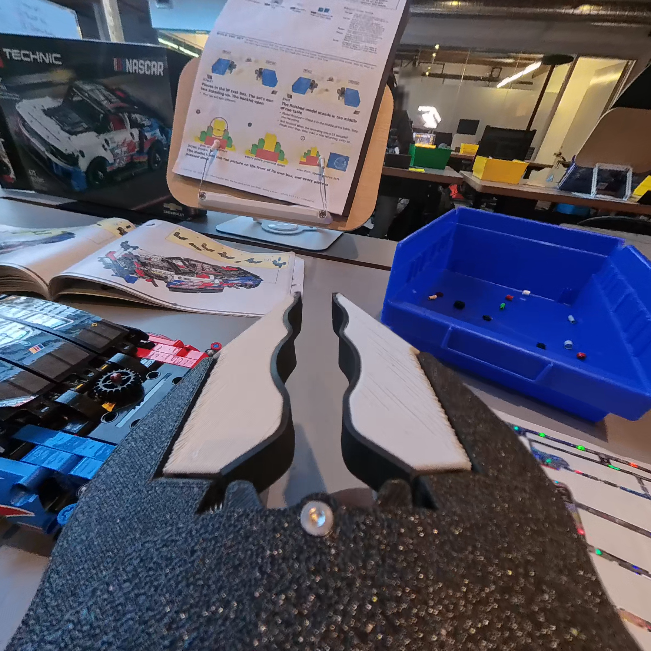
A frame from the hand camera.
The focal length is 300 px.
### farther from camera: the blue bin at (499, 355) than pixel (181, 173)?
No.

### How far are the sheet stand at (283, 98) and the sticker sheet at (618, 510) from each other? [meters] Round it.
Estimated: 0.60 m.

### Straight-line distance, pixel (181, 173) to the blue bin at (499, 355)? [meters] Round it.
About 0.51 m, straight-line.

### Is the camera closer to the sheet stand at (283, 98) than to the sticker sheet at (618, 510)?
No.

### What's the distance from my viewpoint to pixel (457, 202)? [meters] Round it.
Roughly 3.53 m from the viewpoint.

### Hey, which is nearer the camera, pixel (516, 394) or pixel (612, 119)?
Pretty sure it's pixel (516, 394).

